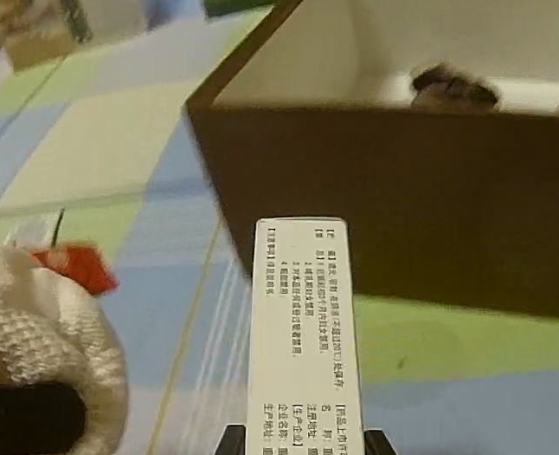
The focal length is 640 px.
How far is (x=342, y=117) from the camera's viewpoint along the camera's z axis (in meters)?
0.269

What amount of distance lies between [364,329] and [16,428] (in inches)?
8.29

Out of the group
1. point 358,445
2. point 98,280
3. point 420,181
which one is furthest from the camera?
point 98,280

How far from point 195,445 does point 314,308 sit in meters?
0.177

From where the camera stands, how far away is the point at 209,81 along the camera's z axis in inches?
12.69

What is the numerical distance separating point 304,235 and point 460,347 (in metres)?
0.172

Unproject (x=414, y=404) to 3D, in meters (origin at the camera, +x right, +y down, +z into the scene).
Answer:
(0.061, 0.080, 0.282)

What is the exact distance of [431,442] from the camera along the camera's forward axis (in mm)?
266

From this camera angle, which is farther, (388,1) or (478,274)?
(388,1)

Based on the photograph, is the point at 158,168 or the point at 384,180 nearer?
the point at 384,180

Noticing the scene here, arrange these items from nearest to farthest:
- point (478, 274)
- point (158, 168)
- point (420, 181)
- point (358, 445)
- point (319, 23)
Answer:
point (358, 445) < point (420, 181) < point (478, 274) < point (319, 23) < point (158, 168)

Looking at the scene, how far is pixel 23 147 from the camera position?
57.8 cm

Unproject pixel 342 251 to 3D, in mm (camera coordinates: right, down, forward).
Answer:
(15, 6, 156)

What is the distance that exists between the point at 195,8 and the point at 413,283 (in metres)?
0.543

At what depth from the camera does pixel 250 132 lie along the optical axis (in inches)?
11.56

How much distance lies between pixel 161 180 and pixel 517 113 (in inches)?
11.80

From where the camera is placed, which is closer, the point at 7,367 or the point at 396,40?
the point at 7,367

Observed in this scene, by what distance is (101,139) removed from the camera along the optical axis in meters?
0.548

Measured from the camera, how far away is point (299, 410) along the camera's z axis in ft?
0.406

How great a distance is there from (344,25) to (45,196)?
0.270 meters

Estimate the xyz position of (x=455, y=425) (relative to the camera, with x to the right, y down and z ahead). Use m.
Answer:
(0.078, 0.086, 0.269)

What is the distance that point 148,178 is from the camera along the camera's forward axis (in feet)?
1.587

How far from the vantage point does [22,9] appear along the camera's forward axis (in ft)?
2.247
